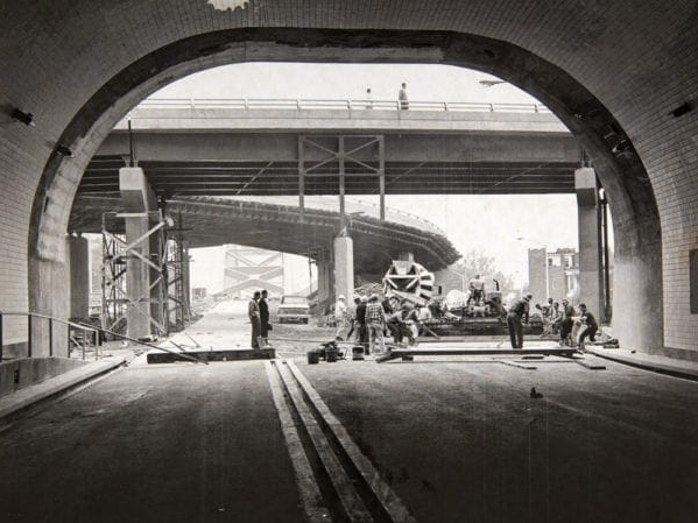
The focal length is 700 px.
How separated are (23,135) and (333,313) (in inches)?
1115

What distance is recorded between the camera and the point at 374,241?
183 feet

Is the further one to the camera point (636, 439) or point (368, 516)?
point (636, 439)

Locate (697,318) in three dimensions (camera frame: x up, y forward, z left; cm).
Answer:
(-109, 1332, -666)

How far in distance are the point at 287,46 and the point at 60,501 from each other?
1143 cm

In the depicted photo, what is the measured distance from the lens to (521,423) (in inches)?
324

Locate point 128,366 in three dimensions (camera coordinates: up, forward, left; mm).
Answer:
(-2683, 17823, 5636)

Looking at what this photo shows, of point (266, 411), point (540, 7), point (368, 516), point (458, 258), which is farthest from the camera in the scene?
point (458, 258)

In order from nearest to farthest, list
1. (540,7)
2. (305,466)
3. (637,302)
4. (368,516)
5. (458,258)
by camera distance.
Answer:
(368,516)
(305,466)
(540,7)
(637,302)
(458,258)

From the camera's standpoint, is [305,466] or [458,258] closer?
[305,466]

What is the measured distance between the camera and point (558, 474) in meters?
5.89

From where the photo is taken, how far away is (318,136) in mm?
29093

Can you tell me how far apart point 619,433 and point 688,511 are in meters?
2.82

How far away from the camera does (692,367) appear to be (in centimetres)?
1284

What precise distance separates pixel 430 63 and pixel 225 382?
8547mm

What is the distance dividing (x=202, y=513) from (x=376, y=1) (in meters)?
9.74

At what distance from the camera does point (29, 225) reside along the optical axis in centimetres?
1428

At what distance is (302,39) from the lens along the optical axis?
14.5 m

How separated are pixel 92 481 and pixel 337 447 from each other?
7.71 feet

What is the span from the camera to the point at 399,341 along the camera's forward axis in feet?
72.5

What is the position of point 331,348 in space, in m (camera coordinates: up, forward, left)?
(-2.17, 17.28, 0.43)

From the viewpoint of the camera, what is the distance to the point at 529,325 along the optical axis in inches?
1056

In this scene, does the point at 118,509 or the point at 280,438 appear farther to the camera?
the point at 280,438
